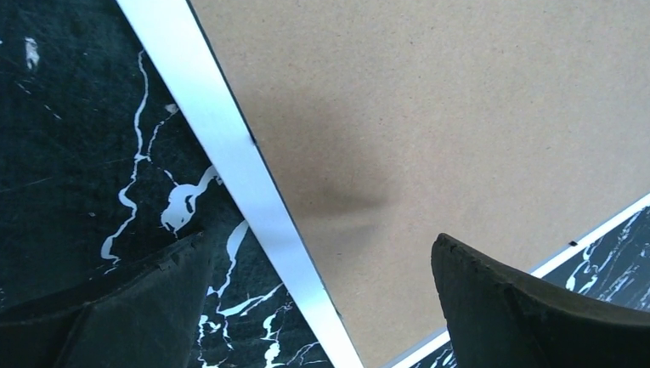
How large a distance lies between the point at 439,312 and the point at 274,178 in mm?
163

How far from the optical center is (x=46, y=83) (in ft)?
0.34

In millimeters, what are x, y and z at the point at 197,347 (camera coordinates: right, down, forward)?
(-62, 79, 176)

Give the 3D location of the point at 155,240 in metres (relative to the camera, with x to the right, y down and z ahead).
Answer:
(-0.064, 0.022, 0.139)

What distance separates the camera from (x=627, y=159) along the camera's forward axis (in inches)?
9.84

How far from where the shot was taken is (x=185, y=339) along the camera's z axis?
0.12 m

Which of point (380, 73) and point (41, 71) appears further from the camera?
point (380, 73)

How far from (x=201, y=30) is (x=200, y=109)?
0.02m

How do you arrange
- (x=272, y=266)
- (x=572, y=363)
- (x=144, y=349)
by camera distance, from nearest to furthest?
(x=572, y=363), (x=144, y=349), (x=272, y=266)

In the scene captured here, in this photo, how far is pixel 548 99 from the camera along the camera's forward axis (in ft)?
0.60

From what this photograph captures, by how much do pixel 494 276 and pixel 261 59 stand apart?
0.09 meters

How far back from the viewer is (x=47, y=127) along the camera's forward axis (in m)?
0.11

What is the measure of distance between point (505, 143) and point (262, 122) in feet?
0.41

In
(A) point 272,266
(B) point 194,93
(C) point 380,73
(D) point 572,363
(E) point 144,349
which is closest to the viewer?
(D) point 572,363

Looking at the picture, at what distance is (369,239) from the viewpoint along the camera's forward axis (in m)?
0.17

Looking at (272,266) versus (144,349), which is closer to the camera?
(144,349)

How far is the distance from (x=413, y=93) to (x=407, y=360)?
0.636 feet

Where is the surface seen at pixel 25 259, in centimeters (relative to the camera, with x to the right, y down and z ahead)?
(-10.1, 2.5, 12.2)

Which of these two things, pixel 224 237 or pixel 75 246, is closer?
pixel 75 246

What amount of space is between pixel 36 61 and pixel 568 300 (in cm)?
14.5

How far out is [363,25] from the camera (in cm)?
12.4

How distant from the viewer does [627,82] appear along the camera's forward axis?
20.7 cm

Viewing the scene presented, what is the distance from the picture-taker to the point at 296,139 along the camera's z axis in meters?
0.13
